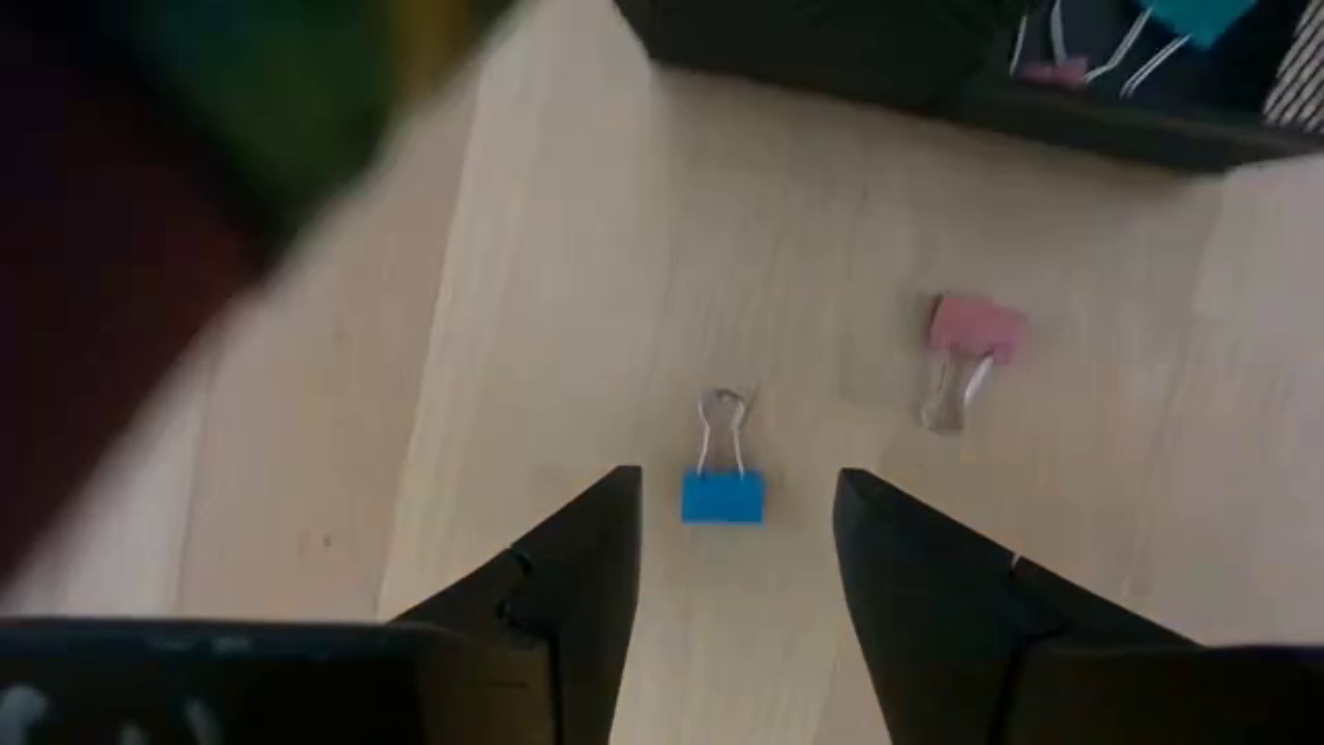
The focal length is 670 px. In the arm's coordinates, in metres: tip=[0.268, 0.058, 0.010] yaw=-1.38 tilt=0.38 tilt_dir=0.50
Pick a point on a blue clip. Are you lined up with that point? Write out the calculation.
Blue clip: pixel (723, 493)
Spot straight below the gripper: (734, 475)
Offset right in the picture ≈ -0.002 m
Offset up in the picture ≈ -0.004 m
Picture right, in the arm's axes = (cos(yaw), sin(yaw)) = (cos(-1.38), sin(-1.38)) = (0.190, -0.982)
Picture up, in the arm's axes = (-sin(yaw), cos(yaw)) = (0.982, 0.190)
Move = offset right · picture right + offset up · picture up = -0.002 · (0.190, -0.982) + (-0.004) · (0.982, 0.190) = (-0.004, 0.001) m
Target = tip + move = (0.268, 0.058) + (-0.004, 0.001) = (0.264, 0.059) m
Length of the move = √((-0.004)² + 0.001²) = 0.004 m
Lined up (within 0.02 m)? 0.004 < 0.02, so yes
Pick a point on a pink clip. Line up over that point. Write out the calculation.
Pink clip: pixel (967, 340)
Spot straight below the gripper: (734, 475)
Offset right in the picture ≈ 0.046 m
Offset up in the picture ≈ 0.026 m
Picture right, in the arm's axes = (cos(yaw), sin(yaw)) = (cos(-1.38), sin(-1.38)) = (0.190, -0.982)
Picture up, in the arm's axes = (-sin(yaw), cos(yaw)) = (0.982, 0.190)
Move = offset right · picture right + offset up · picture up = 0.046 · (0.190, -0.982) + 0.026 · (0.982, 0.190) = (0.034, -0.040) m
Target = tip + move = (0.268, 0.058) + (0.034, -0.040) = (0.302, 0.018) m
Length of the move = √(0.034² + (-0.040)²) = 0.052 m
Already lined up (within 0.02 m)? 0.052 ≥ 0.02, so no
